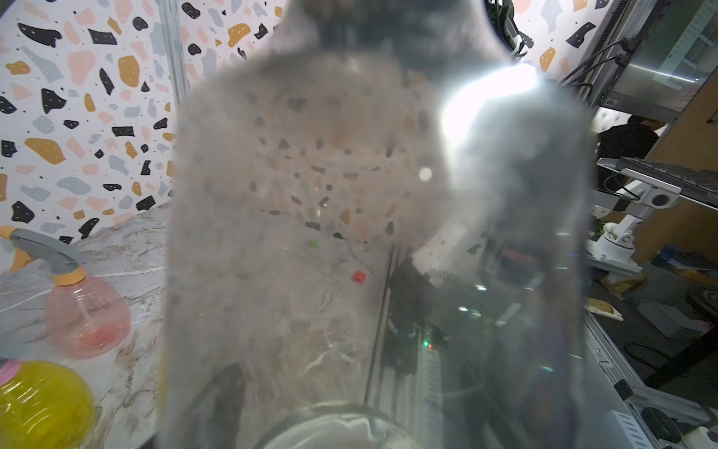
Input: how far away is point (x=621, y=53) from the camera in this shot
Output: 0.417 metres
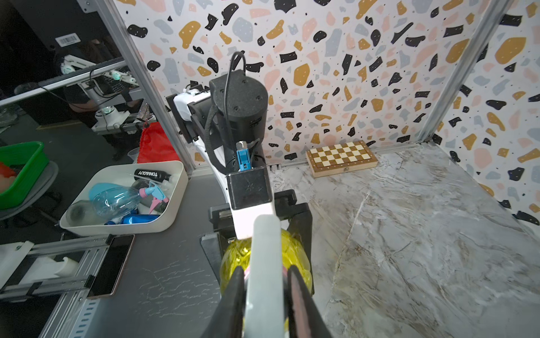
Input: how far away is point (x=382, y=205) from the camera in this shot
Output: 0.610 metres
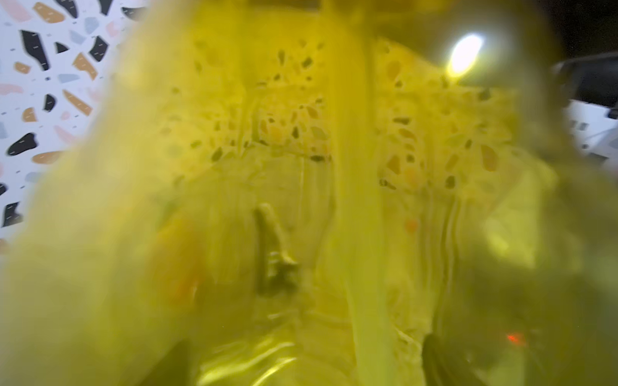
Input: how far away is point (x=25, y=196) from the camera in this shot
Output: 0.471 metres
